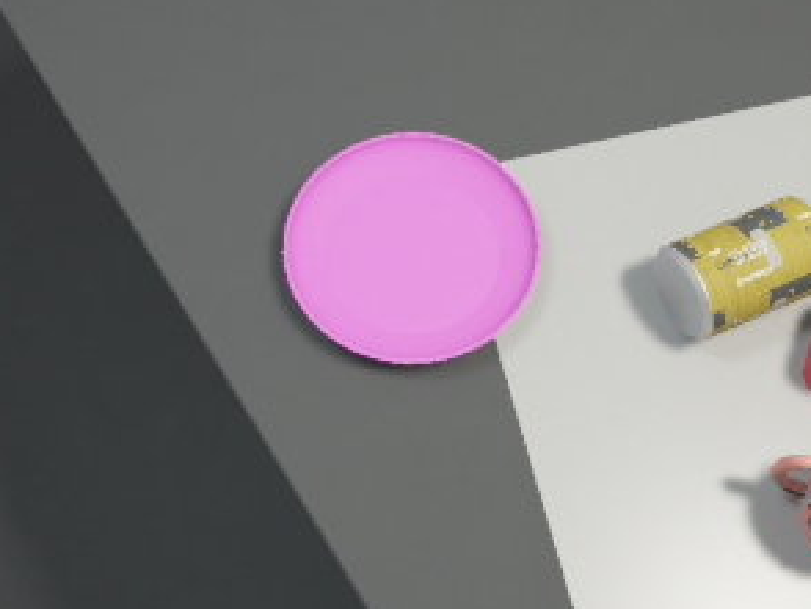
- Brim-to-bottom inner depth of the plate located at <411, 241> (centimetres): 2.0
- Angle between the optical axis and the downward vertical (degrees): 23
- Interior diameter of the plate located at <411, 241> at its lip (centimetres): 19.2
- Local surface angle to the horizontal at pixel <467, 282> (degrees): 0
